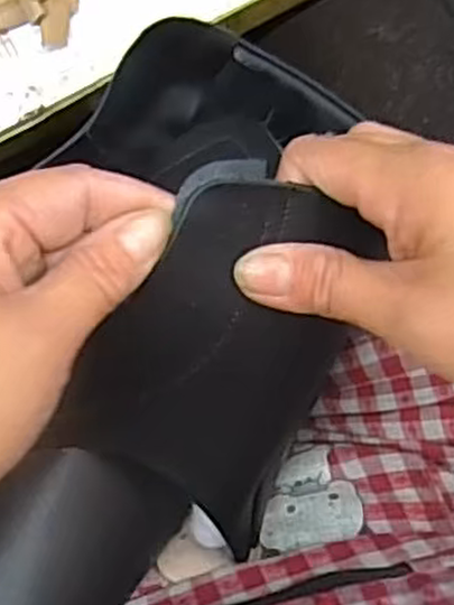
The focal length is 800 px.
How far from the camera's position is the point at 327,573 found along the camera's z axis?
329 millimetres

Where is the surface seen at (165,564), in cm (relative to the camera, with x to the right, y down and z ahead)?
(-2.7, 11.2, 34.8)

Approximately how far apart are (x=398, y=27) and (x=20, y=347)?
10.23 inches

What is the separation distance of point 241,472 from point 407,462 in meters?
0.095

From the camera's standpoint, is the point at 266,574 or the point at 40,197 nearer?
the point at 40,197

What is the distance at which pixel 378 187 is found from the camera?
0.799 ft

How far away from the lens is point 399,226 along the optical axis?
24.3 centimetres

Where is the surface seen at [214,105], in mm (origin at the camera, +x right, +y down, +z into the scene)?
(-5, -86, 342)

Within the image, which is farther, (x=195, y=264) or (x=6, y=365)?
(x=195, y=264)

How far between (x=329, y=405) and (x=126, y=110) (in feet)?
0.573

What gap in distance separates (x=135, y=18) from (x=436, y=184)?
16.2 cm

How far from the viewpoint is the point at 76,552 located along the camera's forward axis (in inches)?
12.80

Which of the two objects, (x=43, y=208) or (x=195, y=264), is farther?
(x=195, y=264)

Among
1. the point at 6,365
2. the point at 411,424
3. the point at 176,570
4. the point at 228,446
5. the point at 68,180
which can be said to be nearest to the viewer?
the point at 6,365

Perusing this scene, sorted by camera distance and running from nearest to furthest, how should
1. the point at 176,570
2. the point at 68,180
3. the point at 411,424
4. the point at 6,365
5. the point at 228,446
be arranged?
1. the point at 6,365
2. the point at 68,180
3. the point at 228,446
4. the point at 176,570
5. the point at 411,424

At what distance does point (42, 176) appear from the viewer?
0.764ft

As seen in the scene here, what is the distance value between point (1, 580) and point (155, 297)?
0.137 metres

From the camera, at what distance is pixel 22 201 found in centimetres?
22.3

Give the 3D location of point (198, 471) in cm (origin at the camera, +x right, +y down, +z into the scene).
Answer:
(-1.1, 6.3, 30.3)

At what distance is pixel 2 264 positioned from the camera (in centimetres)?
21.9

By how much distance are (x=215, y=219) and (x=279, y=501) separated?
0.569 ft

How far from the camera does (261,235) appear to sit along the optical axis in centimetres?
26.3

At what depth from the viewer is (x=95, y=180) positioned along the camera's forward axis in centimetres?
24.0
